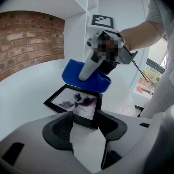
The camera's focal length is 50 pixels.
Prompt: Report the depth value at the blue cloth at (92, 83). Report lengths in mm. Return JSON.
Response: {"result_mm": 133}

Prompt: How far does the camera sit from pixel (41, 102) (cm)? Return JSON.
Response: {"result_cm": 12.9}

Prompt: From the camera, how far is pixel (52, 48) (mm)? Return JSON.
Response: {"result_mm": 375}

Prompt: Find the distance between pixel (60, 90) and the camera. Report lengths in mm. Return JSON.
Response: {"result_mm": 171}

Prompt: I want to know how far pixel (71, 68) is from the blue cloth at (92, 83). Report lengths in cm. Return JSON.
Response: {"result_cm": 6.9}

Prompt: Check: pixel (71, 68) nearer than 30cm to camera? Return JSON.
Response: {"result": true}

